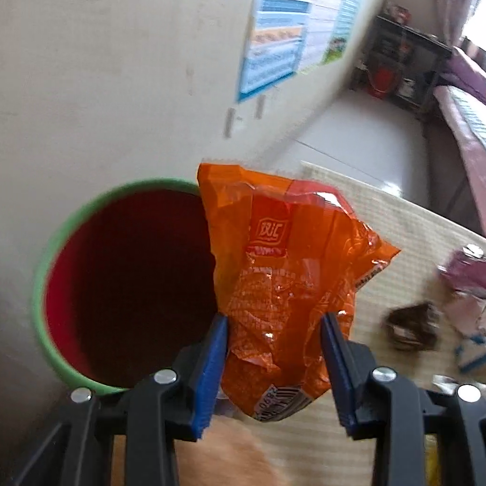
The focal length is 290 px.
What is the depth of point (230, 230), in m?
0.13
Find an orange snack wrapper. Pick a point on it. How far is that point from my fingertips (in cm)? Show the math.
Where the fingertips would meet: pixel (276, 324), depth ≈ 13.1 cm
Orange snack wrapper: pixel (288, 273), depth ≈ 13.0 cm
Forward = object depth - fingertip depth = 13.0 - 13.1 = -0.1 cm
Right of the fingertips ≈ 0.5 cm
Down from the fingertips ≈ -2.4 cm
Total distance = √(forward² + right² + down²) = √((-0.1)² + 0.5² + (-2.4)²) = 2.5 cm
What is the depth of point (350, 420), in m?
0.07
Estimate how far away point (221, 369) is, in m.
0.10
